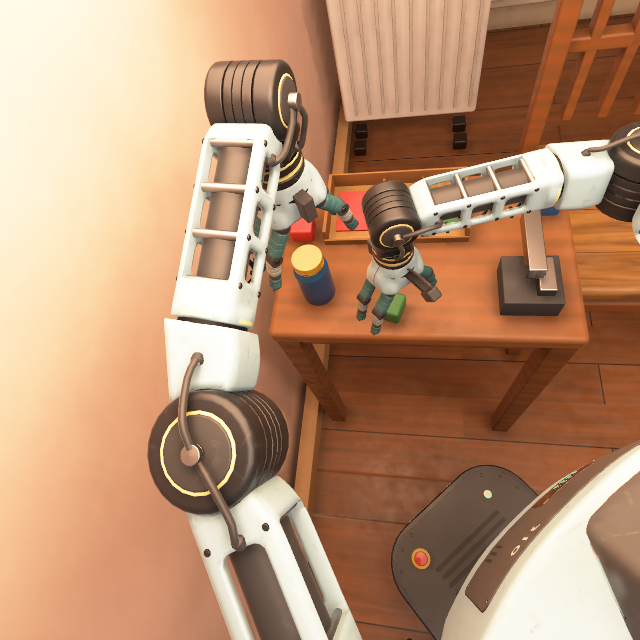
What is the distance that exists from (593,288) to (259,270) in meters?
1.04

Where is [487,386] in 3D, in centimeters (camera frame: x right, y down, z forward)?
(58.1, 23.1, 155.2)

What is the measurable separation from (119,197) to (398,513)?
125.3 cm

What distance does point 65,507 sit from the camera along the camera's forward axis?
0.52 m

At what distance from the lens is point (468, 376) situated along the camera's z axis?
1.58 meters

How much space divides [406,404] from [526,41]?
196.9 cm

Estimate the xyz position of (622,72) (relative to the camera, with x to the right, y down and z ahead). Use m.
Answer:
(0.755, -0.617, 1.116)

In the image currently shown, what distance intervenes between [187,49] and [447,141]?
1561mm

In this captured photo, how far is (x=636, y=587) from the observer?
0.471 feet

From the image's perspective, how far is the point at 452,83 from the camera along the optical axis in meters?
1.76

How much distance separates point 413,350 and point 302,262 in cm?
95.2

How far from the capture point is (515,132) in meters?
2.01

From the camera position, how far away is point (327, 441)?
157.4 centimetres

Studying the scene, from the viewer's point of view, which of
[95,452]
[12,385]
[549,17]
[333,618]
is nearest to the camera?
[333,618]

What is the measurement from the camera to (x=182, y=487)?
12.94 inches

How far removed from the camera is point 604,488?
30.9cm

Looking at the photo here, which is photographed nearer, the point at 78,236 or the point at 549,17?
the point at 78,236

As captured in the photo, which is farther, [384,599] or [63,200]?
[384,599]

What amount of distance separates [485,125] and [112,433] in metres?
2.08

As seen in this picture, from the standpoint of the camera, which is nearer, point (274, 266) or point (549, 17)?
point (274, 266)

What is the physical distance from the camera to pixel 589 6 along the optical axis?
218.5cm

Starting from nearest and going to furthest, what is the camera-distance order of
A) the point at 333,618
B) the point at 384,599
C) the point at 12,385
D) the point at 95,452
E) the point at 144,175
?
the point at 333,618, the point at 12,385, the point at 95,452, the point at 144,175, the point at 384,599

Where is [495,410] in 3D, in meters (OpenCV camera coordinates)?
(0.556, 0.287, 1.416)
